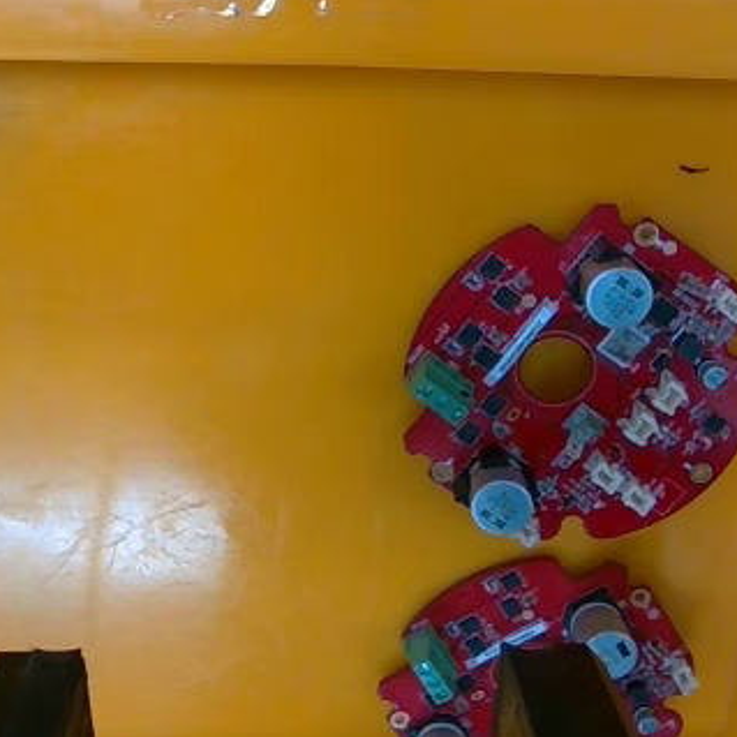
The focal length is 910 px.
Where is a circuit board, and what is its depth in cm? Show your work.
Location: (666, 400)
Endpoints: (462, 499), (702, 259)
Size in pixels = sqrt((702 - 462)^2 + (499 - 259)^2) = 339 px
True size: about 8.8 cm
Depth = focal length * true size / size in pixels = 910 * 8.8 / 339 = 23.6 cm
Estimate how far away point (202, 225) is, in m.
0.23
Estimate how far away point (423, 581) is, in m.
0.27
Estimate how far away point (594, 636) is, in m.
0.26
